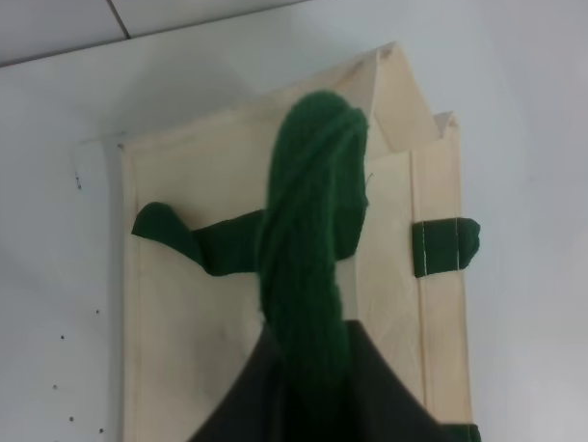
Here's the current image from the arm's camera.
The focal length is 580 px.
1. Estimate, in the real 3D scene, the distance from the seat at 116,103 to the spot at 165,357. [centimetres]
Not in view.
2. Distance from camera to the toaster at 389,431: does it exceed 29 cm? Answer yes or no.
Not in view.
3. Locate the cream bag and estimate the distance from the camera (centimetres).
196,306, 44.4 cm
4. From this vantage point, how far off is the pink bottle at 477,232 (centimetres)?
Not in the image.
